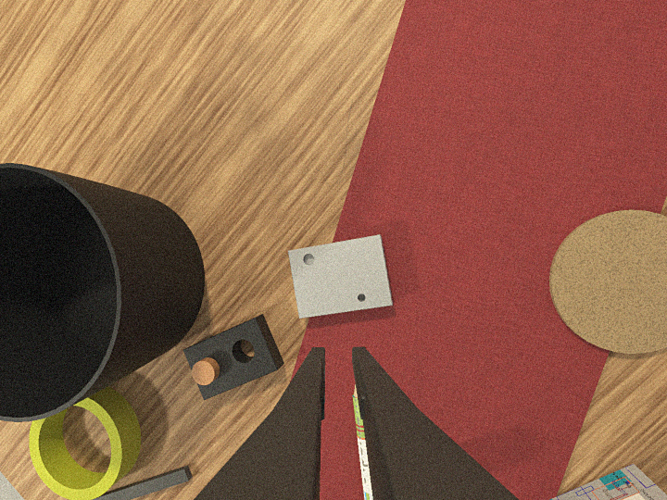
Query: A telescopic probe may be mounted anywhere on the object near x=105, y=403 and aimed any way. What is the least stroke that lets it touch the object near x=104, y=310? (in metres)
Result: Around 0.026 metres
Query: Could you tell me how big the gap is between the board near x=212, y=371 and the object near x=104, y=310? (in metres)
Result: Around 0.010 metres
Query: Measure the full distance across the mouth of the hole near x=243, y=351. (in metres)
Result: Around 0.020 metres
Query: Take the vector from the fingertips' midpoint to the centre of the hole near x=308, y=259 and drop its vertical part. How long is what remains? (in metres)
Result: Around 0.057 metres
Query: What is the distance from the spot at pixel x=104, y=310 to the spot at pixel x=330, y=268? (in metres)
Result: Around 0.222 metres
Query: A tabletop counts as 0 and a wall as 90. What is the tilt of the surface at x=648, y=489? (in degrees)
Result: Around 90°
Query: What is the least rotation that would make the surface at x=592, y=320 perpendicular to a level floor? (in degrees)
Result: Around 90°
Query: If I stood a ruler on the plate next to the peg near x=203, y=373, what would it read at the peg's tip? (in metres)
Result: Around 0.009 metres
